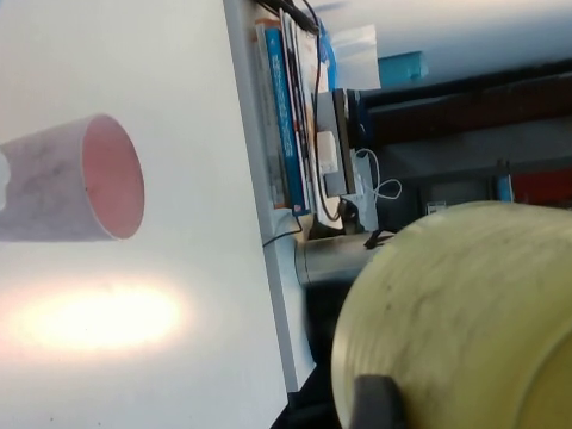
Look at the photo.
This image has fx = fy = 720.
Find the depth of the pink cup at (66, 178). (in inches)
around 17.0in
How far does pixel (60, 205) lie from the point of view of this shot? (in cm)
around 43.8cm
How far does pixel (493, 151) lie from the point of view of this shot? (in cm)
around 451.3cm
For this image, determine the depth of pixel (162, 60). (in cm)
around 84.5cm
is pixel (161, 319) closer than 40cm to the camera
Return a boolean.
false
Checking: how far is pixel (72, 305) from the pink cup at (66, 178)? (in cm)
around 15.5cm
